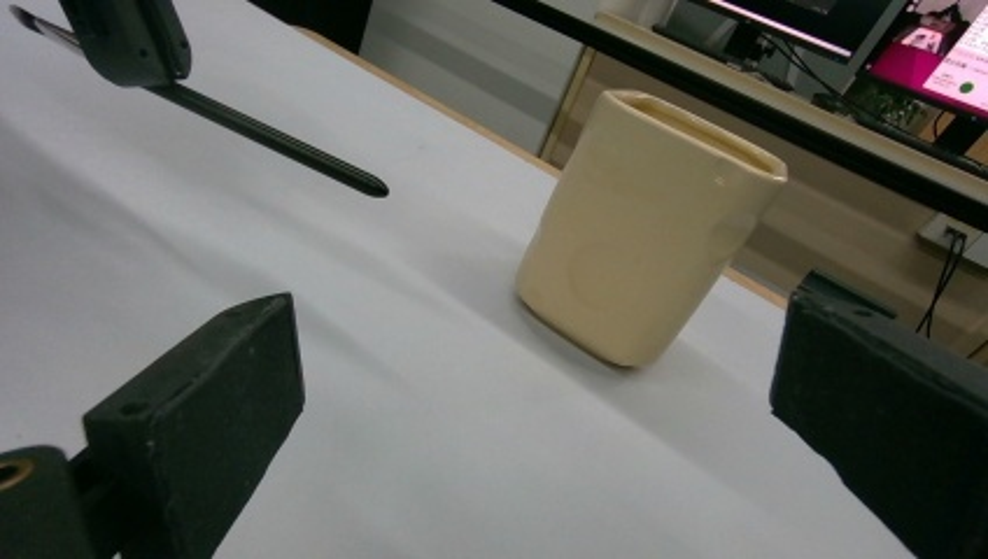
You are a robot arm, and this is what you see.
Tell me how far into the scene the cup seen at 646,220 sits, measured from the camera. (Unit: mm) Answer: 205 mm
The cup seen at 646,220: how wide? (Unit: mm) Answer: 78 mm
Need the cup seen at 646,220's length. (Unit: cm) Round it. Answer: 13 cm
